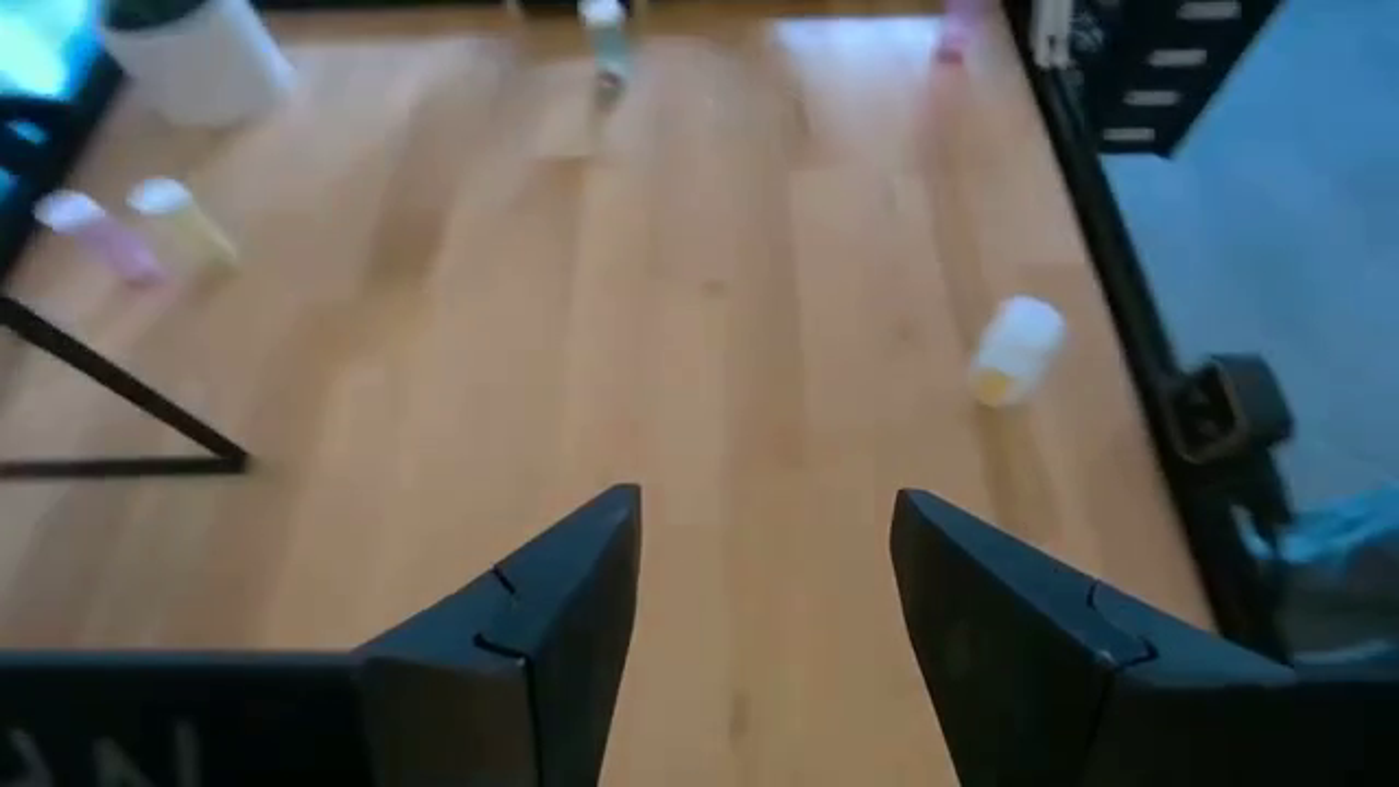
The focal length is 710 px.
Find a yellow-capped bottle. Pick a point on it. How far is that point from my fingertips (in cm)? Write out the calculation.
Where the fingertips would meet: pixel (771, 524), depth: about 11.0 cm
Yellow-capped bottle: pixel (1013, 348), depth: about 35.7 cm
Ahead = object depth - fingertip depth = 35.7 - 11.0 = 24.7 cm
Right of the fingertips: about 14.5 cm
Down from the fingertips: about -4.5 cm
Total distance = sqrt(ahead^2 + right^2 + down^2) = sqrt(24.7^2 + 14.5^2 + (-4.5)^2) = 29.0 cm
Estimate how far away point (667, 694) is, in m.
0.335
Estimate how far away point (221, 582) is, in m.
0.368
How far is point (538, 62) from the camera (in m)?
0.562
